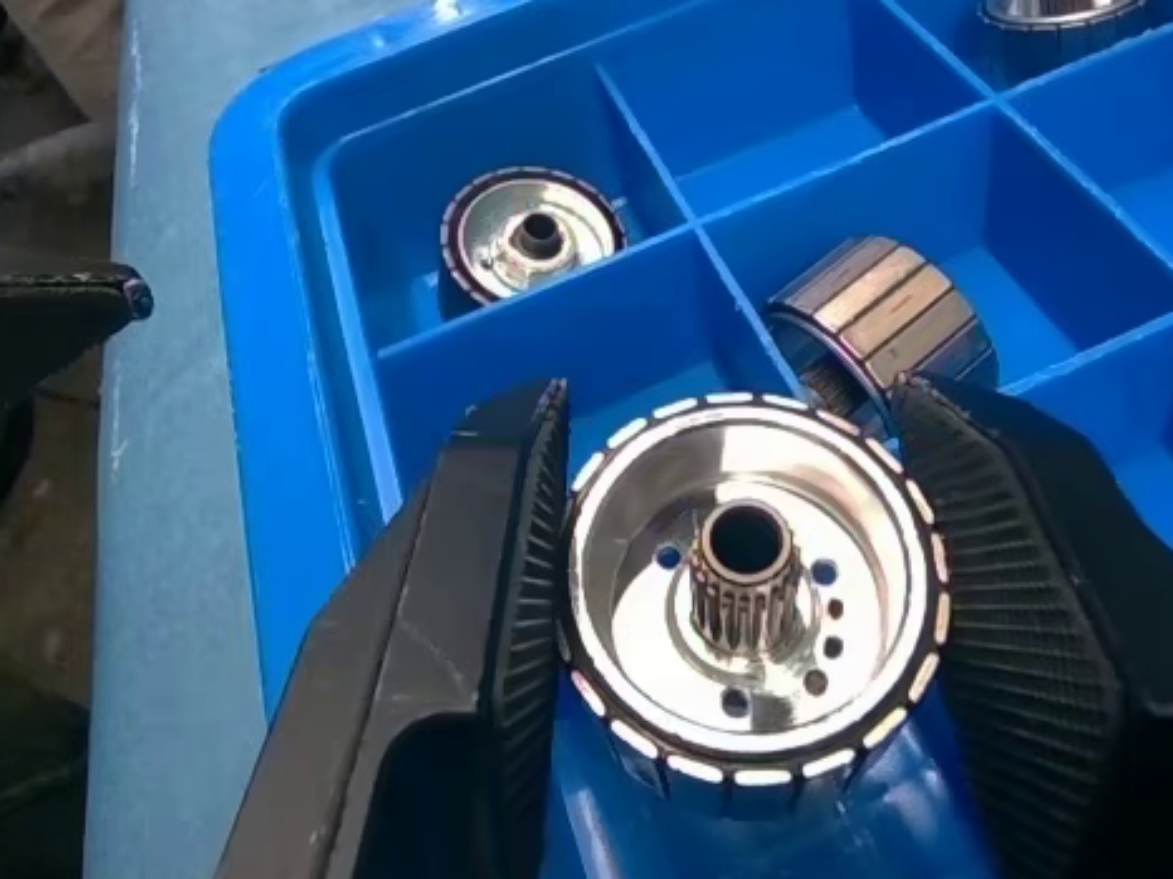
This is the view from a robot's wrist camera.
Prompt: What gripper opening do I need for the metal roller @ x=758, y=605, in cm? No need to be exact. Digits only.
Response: 3

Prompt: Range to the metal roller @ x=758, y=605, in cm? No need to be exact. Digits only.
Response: 8

